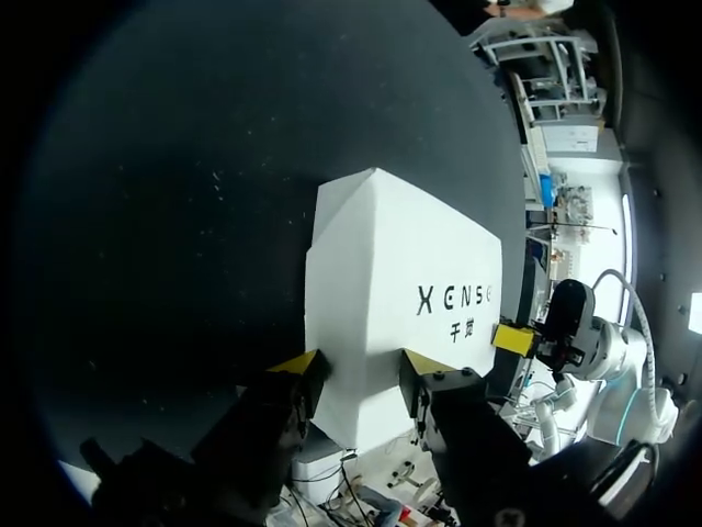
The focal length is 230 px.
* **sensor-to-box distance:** 10.4 cm
